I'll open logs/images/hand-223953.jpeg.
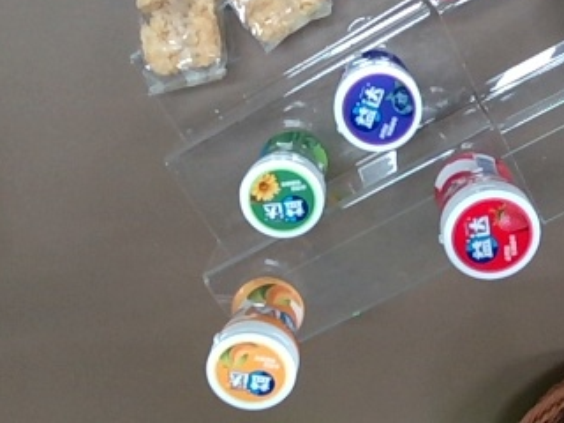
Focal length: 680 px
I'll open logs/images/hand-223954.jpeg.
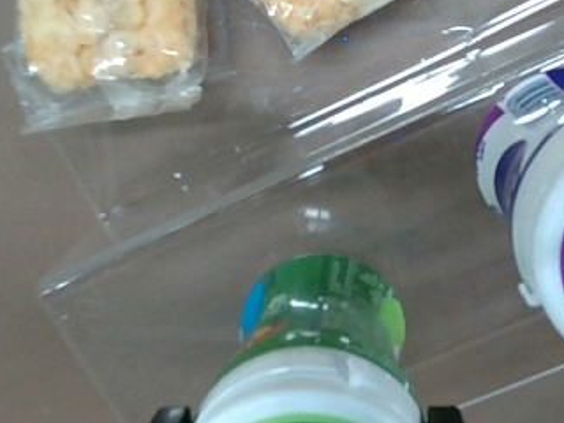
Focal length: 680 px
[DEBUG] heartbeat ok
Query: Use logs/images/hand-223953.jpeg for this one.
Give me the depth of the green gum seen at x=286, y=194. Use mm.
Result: It's about 440 millimeters away.
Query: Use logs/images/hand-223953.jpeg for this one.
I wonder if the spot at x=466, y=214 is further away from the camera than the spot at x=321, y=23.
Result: no
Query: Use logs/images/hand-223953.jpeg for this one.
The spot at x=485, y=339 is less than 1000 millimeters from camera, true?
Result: yes
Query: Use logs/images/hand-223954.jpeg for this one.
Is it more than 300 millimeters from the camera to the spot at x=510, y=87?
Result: no
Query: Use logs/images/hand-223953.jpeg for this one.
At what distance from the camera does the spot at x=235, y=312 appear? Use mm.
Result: Its depth is about 456 millimeters.
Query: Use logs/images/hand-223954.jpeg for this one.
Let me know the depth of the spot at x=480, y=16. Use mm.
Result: That's 268 millimeters.
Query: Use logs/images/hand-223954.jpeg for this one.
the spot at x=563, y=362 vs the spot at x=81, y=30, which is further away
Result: That's the spot at x=563, y=362.
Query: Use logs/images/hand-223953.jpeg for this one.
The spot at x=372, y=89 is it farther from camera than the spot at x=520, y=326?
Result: no
